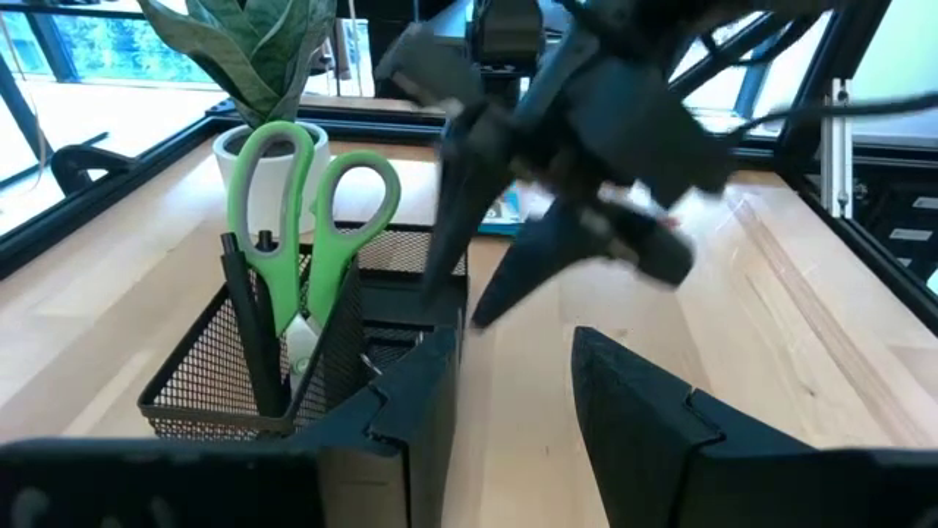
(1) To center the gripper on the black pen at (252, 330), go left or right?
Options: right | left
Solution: left
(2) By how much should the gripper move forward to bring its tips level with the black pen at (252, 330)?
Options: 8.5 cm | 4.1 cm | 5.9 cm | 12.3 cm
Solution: 8.5 cm
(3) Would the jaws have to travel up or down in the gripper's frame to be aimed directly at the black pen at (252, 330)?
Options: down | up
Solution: down
